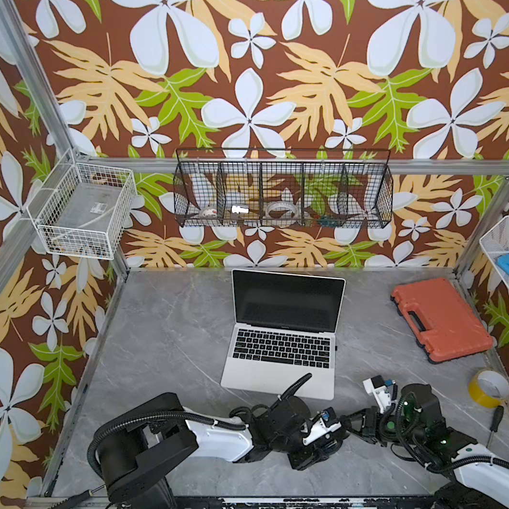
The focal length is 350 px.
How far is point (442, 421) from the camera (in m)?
0.676
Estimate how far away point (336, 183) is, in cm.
97.3
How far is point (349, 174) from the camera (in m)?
0.948
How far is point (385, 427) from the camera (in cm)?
72.3
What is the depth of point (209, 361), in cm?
100.7
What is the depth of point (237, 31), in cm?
72.6
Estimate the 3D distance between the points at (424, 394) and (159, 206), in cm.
88.0
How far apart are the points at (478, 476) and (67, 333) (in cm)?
97.9
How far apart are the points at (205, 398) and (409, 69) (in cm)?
91.6
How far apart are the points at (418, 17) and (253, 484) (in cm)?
104.9
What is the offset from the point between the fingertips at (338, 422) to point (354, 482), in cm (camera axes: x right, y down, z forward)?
3.6, 13.7, -0.3
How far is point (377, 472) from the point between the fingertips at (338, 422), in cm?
15.3
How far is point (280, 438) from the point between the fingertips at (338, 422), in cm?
18.4
